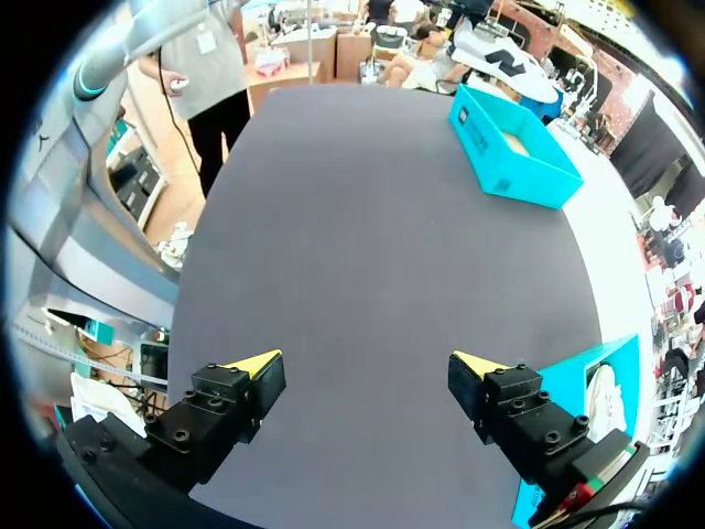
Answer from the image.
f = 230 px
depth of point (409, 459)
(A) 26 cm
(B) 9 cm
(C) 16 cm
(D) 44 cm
A
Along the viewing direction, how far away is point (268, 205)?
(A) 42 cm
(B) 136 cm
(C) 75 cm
A
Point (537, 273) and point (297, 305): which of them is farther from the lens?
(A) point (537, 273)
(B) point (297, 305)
A
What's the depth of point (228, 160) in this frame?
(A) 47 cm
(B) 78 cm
A
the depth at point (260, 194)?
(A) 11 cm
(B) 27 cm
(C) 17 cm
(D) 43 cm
D
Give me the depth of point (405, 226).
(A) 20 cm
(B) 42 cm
B
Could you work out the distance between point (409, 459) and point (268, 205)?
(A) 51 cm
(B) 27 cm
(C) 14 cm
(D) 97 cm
A
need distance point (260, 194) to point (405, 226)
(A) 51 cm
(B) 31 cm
B
